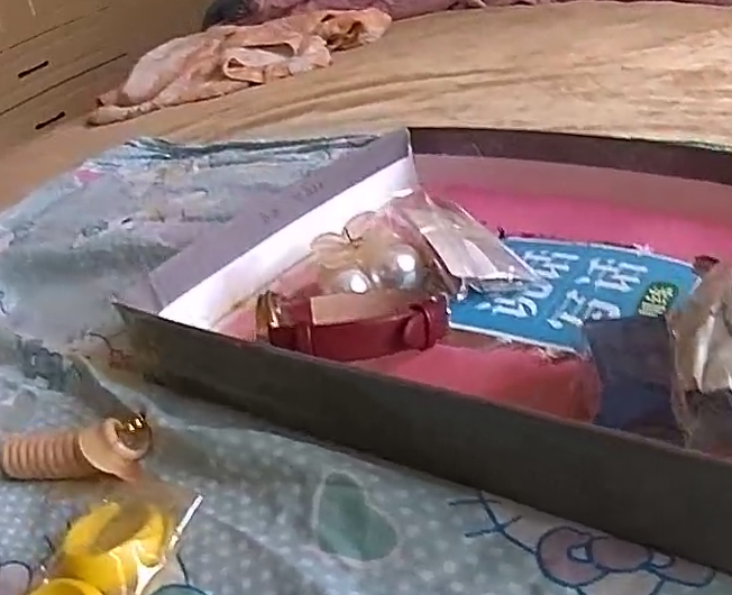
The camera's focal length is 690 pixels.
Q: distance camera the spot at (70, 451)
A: 24.5 cm
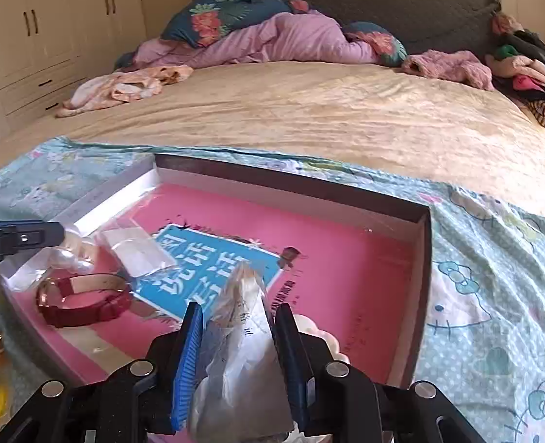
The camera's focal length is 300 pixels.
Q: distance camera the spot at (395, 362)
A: 14.8 cm
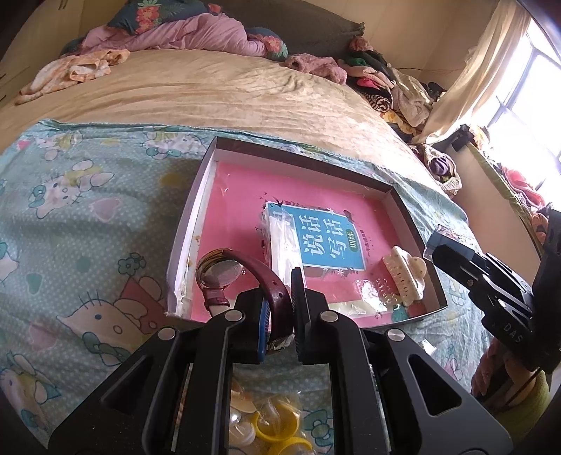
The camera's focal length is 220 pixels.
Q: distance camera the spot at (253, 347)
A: 6.5 cm
